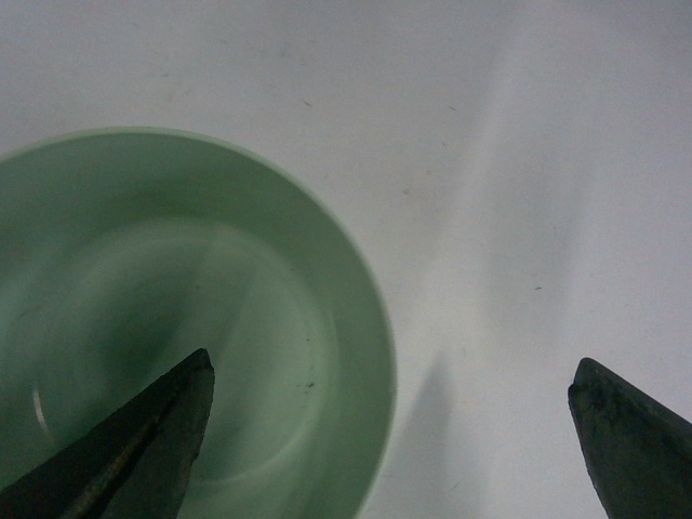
<question>For the green bowl near 195,293 and point 619,310, whose distance to the camera is larger?</question>
<answer>Point 619,310</answer>
<question>Looking at this photo, what's the depth of point 184,431 (centimetres)?</question>
<answer>Approx. 8.4 cm</answer>
<question>What's nearer the camera in this picture, point 154,407 or point 271,242?</question>
<answer>Point 154,407</answer>
<question>Which one's nearer, point 572,402 or point 598,331?</question>
<answer>Point 572,402</answer>
<question>If I'm looking through this camera, how far away is point 591,118 (centimetres)?</question>
<answer>Approx. 18.7 cm</answer>
<question>What's the 3D distance point 184,431 to point 572,402 (centimetres)?</question>
<answer>Approx. 8.5 cm</answer>
